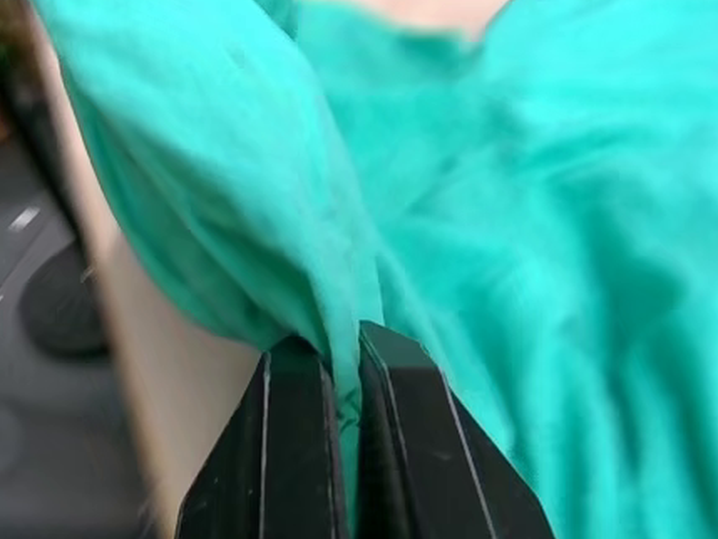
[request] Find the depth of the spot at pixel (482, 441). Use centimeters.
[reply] ~7.1 cm
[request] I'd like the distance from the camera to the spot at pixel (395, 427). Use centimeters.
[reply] ~6.9 cm
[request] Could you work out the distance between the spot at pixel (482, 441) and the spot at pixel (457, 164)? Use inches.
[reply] ~6.8 in
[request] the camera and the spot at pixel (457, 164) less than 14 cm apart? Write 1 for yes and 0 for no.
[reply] 0
